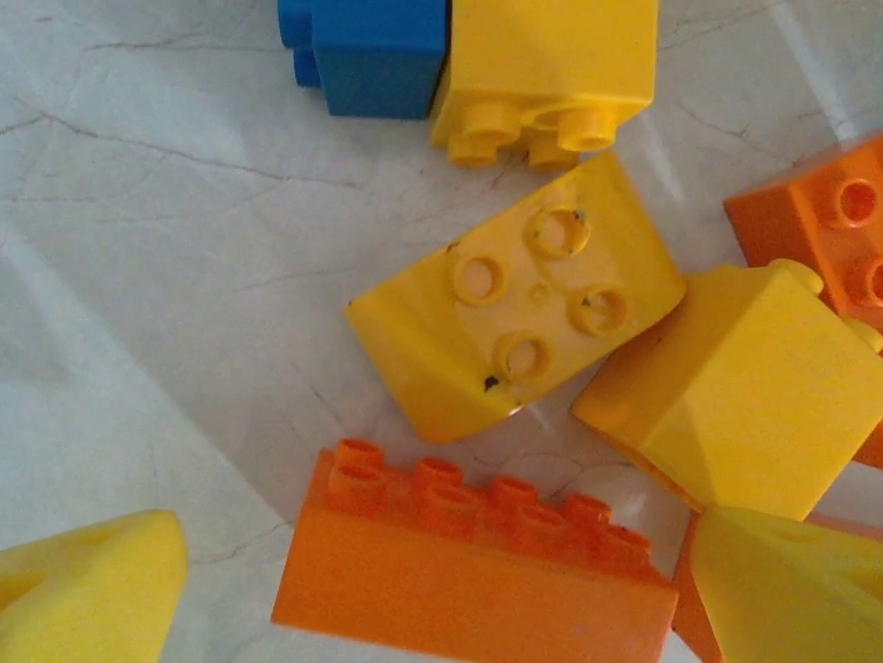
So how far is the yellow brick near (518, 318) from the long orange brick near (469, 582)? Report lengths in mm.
about 43 millimetres
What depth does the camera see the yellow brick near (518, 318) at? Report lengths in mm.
about 94 millimetres
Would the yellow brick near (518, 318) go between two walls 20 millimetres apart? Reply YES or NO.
NO
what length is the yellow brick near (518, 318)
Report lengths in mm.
about 57 millimetres
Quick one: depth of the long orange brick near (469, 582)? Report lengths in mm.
about 84 millimetres
